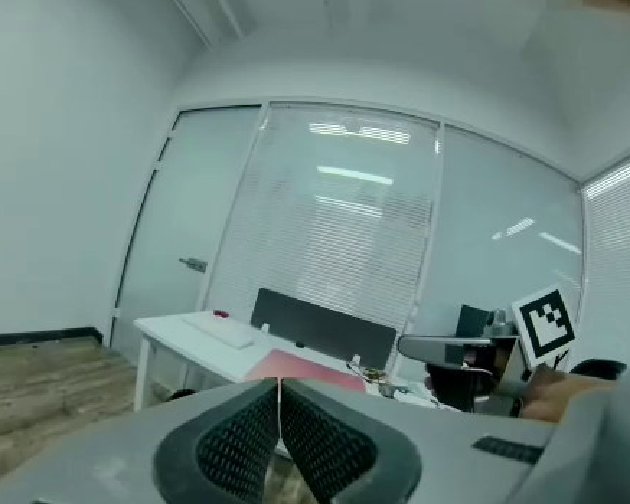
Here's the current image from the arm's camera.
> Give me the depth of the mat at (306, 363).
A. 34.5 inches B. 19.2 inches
A
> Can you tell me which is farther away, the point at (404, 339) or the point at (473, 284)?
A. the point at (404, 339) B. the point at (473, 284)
B
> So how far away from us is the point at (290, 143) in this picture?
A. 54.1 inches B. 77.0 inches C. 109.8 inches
A
